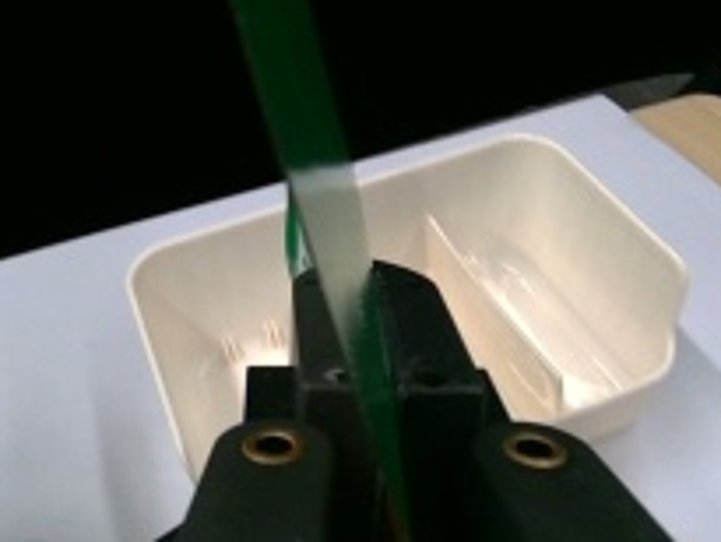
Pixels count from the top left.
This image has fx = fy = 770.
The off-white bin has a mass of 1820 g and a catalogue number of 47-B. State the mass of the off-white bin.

The off-white bin has a mass of 1820 g.

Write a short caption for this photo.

A gripper holds a thin green item over a divided bin.

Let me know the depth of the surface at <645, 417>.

~40.4 cm.

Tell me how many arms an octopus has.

An octopus has eight arms.

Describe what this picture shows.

A black gripper holds a thin green and whitish item in front of an off-white plastic bin with a divider, which sits on a pale surface against a dark background.

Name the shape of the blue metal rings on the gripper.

They're round, but brass-coloured, not blue.

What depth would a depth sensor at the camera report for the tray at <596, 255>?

~40.8 cm.

